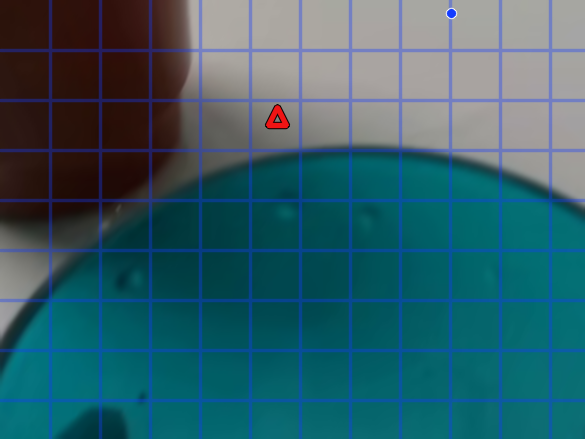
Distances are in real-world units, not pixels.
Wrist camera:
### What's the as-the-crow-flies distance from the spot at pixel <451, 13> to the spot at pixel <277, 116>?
About 0.08 m

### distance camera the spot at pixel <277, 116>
About 0.25 m

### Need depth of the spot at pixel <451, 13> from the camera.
About 0.28 m

